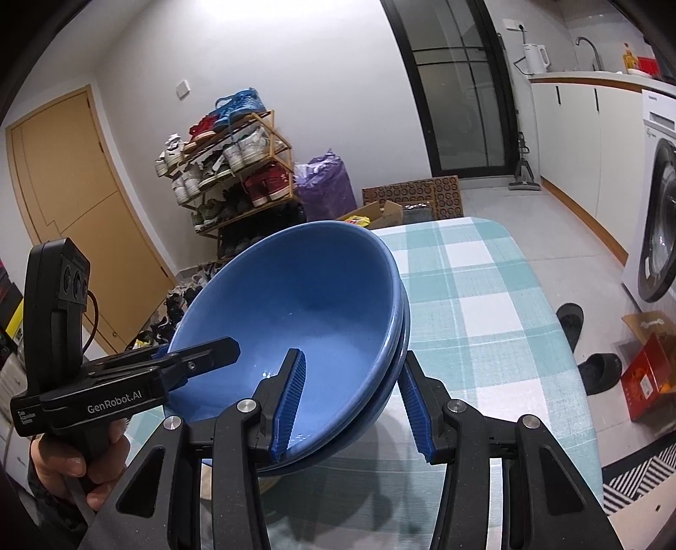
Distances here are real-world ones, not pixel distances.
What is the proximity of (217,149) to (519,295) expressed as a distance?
1.483 m

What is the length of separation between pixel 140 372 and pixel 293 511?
20.9cm

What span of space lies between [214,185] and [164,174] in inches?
15.25

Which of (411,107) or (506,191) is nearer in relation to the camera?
(411,107)

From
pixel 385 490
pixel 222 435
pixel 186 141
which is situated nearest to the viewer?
pixel 222 435

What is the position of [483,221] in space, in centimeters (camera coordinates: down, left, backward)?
(-15.4, -28.7, -49.3)

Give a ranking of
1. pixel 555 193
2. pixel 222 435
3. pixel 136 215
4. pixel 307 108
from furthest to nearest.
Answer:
1. pixel 136 215
2. pixel 555 193
3. pixel 307 108
4. pixel 222 435

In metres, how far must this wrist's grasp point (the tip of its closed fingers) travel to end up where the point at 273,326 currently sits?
0.103

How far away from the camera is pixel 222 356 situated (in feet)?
0.508

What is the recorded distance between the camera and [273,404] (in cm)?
8.0

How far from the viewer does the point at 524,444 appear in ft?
0.175

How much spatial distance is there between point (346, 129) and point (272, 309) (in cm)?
117.7

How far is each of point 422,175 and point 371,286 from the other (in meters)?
1.218

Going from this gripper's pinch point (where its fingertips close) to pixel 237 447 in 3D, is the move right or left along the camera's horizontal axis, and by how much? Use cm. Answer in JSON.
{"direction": "left", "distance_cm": 3.2}

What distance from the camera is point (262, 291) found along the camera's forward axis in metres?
0.208

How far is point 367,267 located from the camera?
0.163 meters

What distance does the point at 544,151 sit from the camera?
1.265 metres

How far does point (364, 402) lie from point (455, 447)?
0.036 m

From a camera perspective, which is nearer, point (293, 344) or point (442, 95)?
point (293, 344)

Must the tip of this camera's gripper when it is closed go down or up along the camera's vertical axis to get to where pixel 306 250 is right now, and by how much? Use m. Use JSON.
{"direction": "up", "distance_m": 0.069}

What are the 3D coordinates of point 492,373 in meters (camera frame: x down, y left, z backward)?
(0.089, -0.158, -0.247)

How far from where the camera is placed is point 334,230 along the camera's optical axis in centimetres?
17.6

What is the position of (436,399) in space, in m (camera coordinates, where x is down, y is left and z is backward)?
(0.036, -0.029, -0.080)

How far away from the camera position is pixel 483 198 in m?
1.554

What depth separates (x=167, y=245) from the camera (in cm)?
182.3

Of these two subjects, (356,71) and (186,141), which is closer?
(356,71)

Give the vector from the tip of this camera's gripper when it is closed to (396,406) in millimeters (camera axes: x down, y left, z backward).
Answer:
(86, -49, -128)
